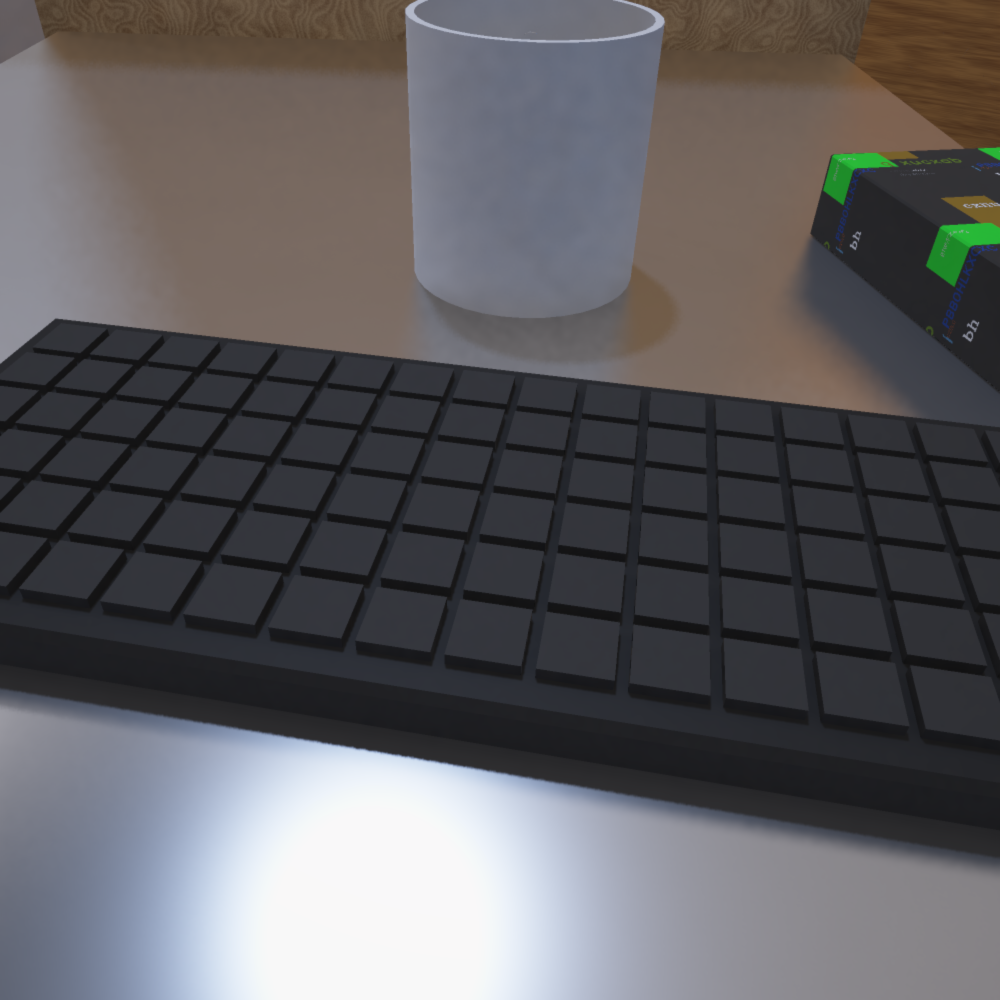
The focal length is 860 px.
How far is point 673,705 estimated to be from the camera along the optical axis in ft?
0.567

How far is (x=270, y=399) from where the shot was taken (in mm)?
249

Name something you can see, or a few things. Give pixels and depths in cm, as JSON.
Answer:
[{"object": "mug", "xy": [529, 149], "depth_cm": 28.8}]

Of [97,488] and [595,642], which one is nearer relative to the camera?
[595,642]

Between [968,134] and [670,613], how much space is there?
250.9cm

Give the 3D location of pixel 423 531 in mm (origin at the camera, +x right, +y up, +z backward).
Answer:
(-19, -8, -209)

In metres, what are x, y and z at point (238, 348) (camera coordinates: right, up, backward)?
(-0.082, 0.047, -0.271)

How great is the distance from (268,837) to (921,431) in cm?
20.1

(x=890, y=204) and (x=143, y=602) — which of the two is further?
(x=890, y=204)

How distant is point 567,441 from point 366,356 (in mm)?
75

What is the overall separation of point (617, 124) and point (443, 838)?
23.6cm

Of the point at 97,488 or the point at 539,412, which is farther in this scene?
the point at 539,412

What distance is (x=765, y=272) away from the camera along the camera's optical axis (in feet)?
1.198

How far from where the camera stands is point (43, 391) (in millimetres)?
253

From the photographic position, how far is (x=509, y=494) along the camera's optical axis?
22.2 cm

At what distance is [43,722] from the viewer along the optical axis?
182 mm

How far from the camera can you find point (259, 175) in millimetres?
437

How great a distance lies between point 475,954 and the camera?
0.148 m
